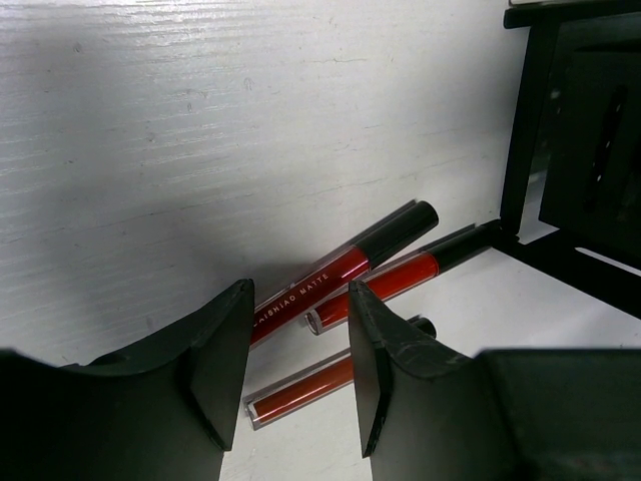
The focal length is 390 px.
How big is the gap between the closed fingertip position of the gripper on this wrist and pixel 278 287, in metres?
0.013

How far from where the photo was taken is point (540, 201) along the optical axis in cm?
20.0

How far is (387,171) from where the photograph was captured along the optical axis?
162 mm

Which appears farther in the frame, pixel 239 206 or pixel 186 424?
pixel 239 206

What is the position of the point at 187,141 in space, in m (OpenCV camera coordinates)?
(-0.038, -0.031, 0.120)

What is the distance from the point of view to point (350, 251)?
0.164 m

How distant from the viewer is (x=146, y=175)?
0.118m

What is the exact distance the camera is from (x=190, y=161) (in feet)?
0.402

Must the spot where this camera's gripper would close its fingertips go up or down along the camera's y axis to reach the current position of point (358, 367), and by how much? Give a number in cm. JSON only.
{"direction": "down", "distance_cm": 2.2}

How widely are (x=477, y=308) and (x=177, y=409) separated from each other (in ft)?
0.682

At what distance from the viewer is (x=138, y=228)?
0.123 m

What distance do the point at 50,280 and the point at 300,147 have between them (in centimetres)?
9.0

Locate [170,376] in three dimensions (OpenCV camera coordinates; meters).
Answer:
(-0.026, 0.024, 0.072)

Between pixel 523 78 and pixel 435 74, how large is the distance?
0.054 metres

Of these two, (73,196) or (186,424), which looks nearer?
(186,424)

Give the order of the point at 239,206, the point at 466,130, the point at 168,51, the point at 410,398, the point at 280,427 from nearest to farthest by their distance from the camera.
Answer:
the point at 410,398, the point at 168,51, the point at 239,206, the point at 466,130, the point at 280,427

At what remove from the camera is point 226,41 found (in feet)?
0.373

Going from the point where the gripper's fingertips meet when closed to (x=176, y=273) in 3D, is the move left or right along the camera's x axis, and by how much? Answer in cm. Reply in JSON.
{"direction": "left", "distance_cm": 4.2}

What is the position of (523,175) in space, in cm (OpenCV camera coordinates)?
(10.4, -3.4, 19.3)

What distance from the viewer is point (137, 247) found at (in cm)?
12.5

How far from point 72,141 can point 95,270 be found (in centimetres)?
3.9

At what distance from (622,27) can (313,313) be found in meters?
0.183

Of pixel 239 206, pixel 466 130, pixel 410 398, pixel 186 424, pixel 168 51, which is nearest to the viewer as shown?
pixel 410 398

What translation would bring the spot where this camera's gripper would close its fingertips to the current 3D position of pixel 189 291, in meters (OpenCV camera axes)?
(-0.039, 0.000, -0.009)

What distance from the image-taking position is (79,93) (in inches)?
4.00

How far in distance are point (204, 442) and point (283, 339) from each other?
0.080 meters

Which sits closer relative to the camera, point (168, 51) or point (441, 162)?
point (168, 51)
